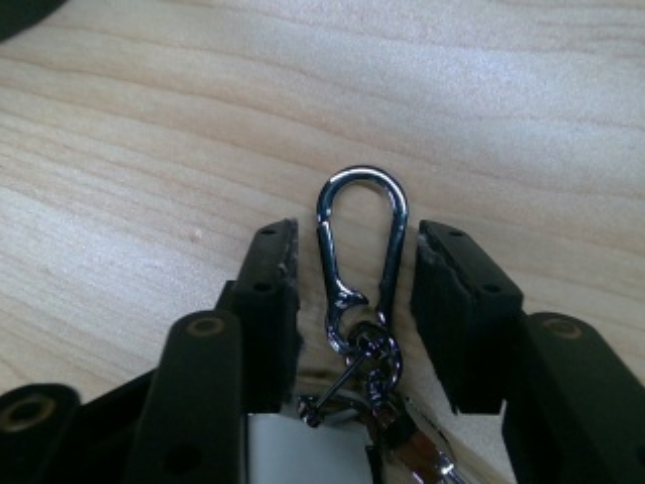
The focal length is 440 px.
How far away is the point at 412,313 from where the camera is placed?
0.362 ft

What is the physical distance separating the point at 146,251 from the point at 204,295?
1.9 centimetres

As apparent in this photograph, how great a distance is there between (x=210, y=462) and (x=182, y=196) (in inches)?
2.97

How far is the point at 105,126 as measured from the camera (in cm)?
10.9

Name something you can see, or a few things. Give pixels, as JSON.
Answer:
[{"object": "silver carabiner keyring", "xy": [361, 253]}]

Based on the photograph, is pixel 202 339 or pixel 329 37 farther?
pixel 329 37

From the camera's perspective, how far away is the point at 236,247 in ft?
0.36

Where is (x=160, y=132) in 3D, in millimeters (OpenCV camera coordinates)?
(-40, -27, 109)

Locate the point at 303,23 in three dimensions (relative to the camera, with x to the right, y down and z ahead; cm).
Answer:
(-0.5, -5.2, 10.4)

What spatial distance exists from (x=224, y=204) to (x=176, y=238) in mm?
15

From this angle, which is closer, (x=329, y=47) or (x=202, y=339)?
(x=202, y=339)

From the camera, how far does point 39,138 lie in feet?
0.36

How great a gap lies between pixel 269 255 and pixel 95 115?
2.53 inches

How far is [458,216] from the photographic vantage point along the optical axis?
0.354ft

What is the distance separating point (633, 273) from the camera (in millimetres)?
108

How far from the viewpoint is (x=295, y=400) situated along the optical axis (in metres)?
0.10

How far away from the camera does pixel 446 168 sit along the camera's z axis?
0.11 metres
